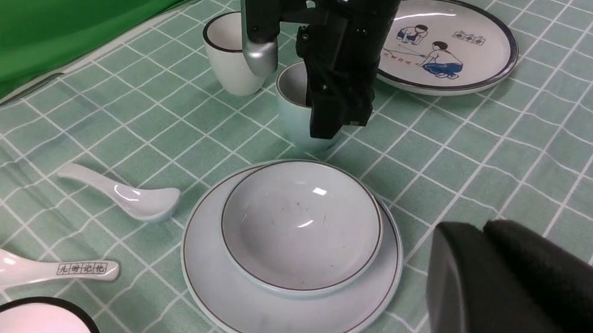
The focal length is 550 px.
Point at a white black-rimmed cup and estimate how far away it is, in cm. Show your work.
Pixel: (230, 56)
Edges: (217, 15), (245, 95)
Span in pixels = sqrt((245 - 217)**2 + (95 - 15)**2) = 85 px
Real span ~ 9.2 cm
Distance = focal length * real span / span in pixels = 550 * 9.2 / 85 = 59.5 cm
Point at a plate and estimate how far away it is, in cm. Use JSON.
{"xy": [211, 286], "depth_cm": 44.0}
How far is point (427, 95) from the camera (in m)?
0.594
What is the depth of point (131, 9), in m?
0.727
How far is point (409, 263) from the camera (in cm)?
46.2
